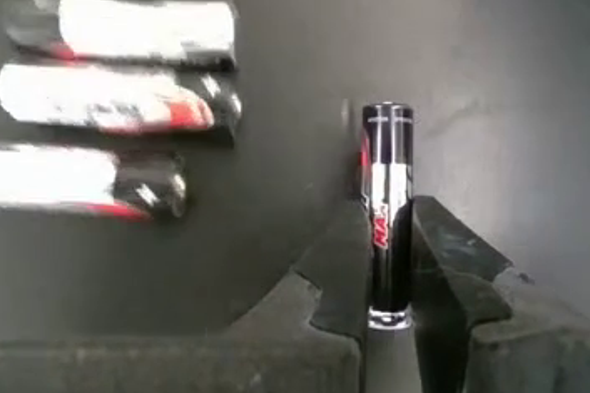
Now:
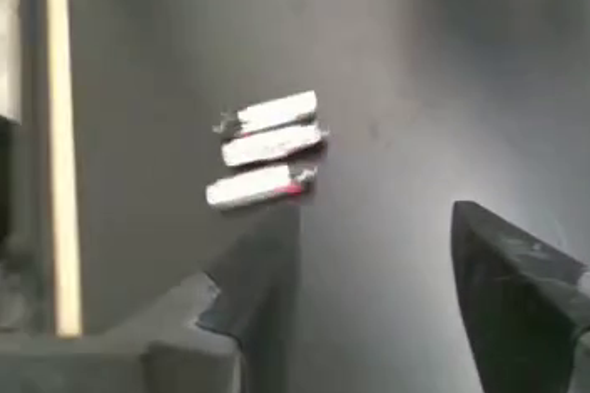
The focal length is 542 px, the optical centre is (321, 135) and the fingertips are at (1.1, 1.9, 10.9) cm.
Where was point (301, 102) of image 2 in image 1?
[199, 24]
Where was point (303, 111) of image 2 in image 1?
[202, 44]
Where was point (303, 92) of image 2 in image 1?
[205, 2]
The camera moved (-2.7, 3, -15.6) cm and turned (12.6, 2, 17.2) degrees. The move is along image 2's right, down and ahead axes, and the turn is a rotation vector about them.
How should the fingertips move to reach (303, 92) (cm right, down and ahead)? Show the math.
Match in image 1: (205, 2)
Lens distortion: small
Corrected for the turn = (205, 2) rotated by (-12.6, -2, -17.2) degrees = (172, 164)
Shift in x = 172 − 303 = -131 px
Pixels from centre = 172 − 321 = -149 px
Depth = (focal length × move right − pixels from centre × move ahead) / shift = (542 × (-2.7) − (-149) × (-15.6)) / (-131) = (-1463.4 − 2324.4) / (-131) = -3787.8 / (-131) = 28.9 cm
Right of the camera = (x − centre x) × depth / focal length = (303 − 321) × 28.9 / 542 = -1.0 cm
Down from the camera = (y − centre y) × depth / focal length = (92 − 135) × 28.9 / 542 = -2.3 cm
Offset = (right, down, depth) − fingertips = (-1.0, -2.3, 28.9) − (1.1, 1.9, 10.9) = (-2.1, -4.2, 18.0) cm
Would closing now pinch that exact spot? no
